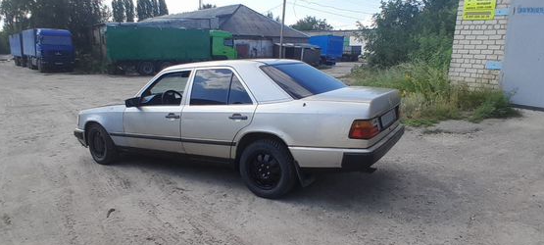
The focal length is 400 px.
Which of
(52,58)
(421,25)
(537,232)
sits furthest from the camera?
(52,58)

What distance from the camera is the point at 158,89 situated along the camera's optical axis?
5.68 m

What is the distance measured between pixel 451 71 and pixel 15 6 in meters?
37.2

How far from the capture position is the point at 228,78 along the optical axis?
4.52 metres

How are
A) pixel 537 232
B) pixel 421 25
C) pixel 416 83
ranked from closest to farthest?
pixel 537 232
pixel 416 83
pixel 421 25

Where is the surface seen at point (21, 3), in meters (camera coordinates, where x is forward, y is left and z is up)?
(34.29, 21.33, 10.11)

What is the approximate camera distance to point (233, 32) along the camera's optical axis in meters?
39.3

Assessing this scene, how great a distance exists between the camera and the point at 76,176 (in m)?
5.29

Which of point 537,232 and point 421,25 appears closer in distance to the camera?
point 537,232

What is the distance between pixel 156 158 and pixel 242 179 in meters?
1.43

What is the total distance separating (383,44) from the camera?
15099mm

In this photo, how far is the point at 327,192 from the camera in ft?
14.5

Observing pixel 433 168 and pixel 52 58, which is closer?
pixel 433 168

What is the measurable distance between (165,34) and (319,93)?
78.7 ft

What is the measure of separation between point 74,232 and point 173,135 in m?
1.60

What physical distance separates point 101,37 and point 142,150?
24431 millimetres

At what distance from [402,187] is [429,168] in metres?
0.93

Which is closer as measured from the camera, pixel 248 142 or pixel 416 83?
pixel 248 142

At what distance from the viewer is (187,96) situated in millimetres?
4784

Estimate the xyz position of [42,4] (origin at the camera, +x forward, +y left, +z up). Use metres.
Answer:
(34.35, 19.53, 10.04)

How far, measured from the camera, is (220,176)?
5.08 m

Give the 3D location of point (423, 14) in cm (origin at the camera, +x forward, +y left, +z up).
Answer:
(1464, -551, 392)

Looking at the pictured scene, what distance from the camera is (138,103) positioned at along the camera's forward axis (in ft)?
17.2
